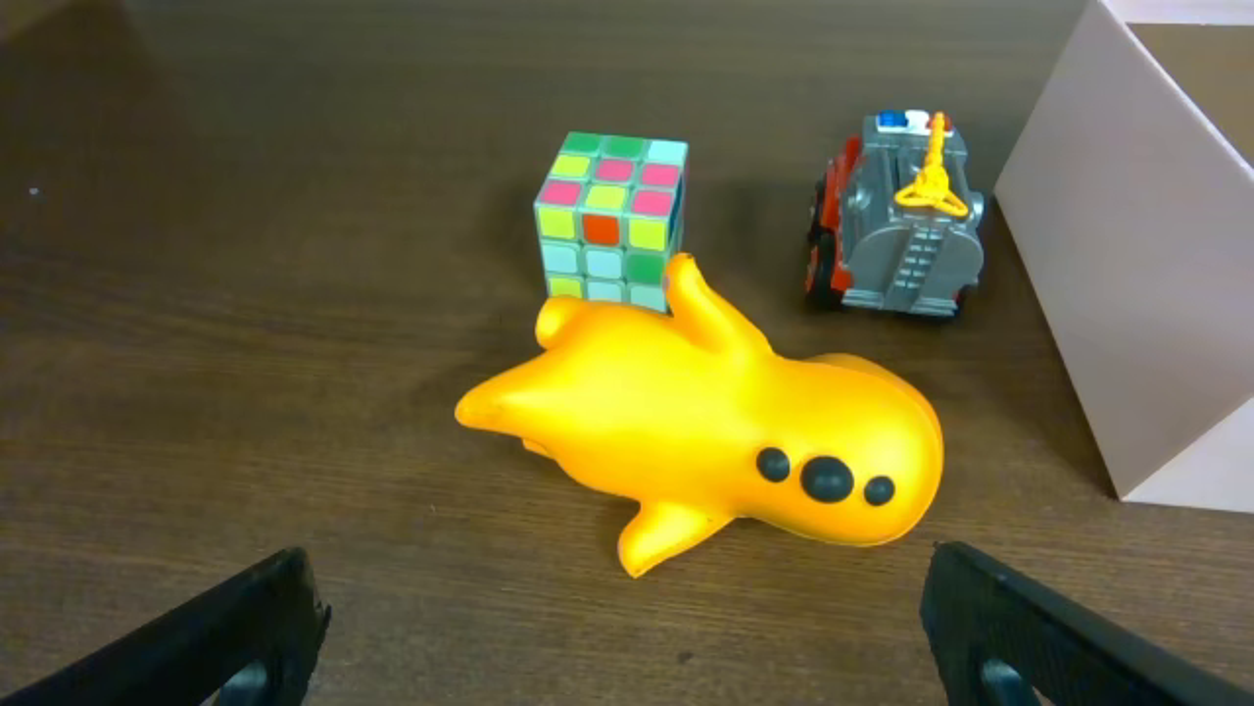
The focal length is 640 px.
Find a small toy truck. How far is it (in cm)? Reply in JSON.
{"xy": [894, 216], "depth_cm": 22.8}
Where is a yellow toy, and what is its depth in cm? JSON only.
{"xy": [716, 430], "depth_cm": 18.7}
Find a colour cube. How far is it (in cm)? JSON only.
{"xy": [612, 193], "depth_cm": 25.9}
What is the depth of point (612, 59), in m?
0.451
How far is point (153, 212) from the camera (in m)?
0.349
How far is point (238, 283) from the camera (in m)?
0.310
